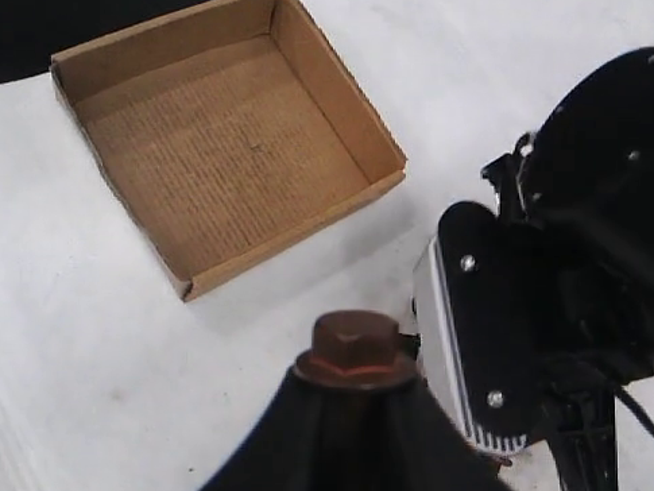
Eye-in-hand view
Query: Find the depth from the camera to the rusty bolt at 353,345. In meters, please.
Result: 0.105 m.
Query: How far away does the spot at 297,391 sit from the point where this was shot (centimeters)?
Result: 10.4 cm.
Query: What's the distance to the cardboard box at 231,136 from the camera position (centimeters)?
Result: 42.7 cm.
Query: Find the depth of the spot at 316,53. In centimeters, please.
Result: 43.8 cm.
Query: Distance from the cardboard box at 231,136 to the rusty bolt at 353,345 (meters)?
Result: 0.340 m.
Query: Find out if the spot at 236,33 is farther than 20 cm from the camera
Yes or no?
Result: Yes.
